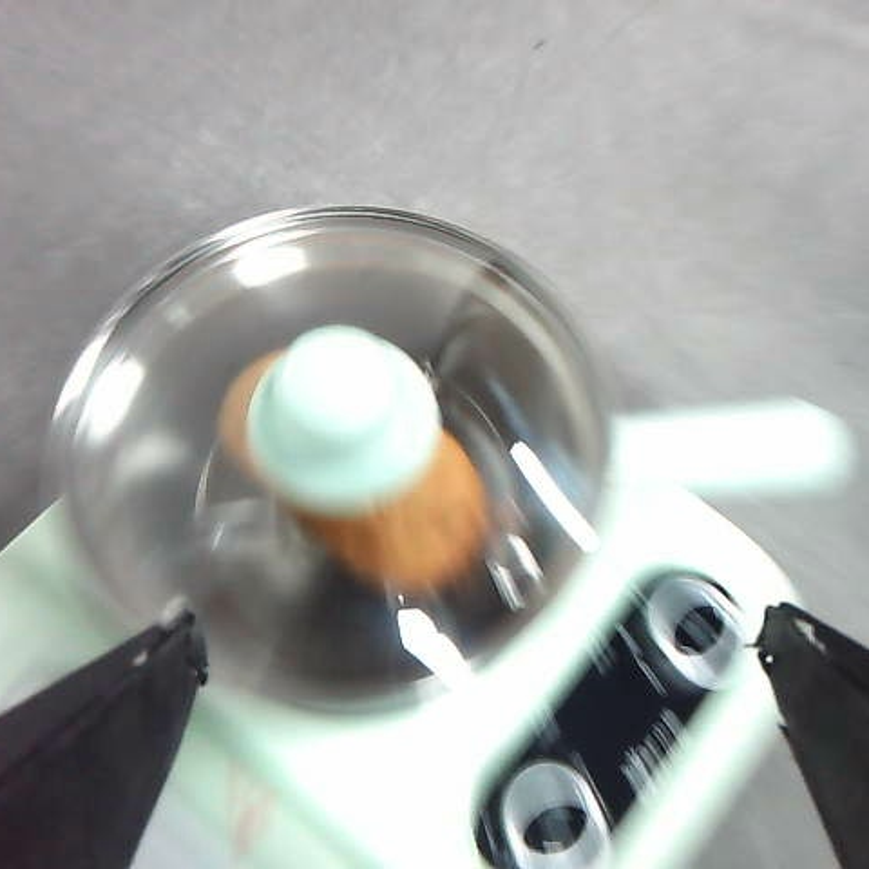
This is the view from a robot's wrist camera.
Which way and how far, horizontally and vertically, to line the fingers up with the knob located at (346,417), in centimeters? left by 3.5cm and up by 0.4cm
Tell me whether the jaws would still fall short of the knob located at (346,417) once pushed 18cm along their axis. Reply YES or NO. NO
